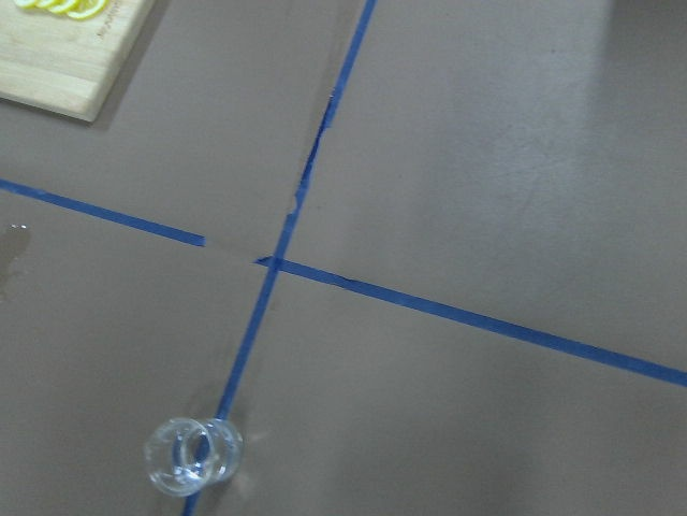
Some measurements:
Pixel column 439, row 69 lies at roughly 44 cm from the camera.
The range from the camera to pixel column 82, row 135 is 50 cm.
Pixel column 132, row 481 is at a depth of 40 cm.
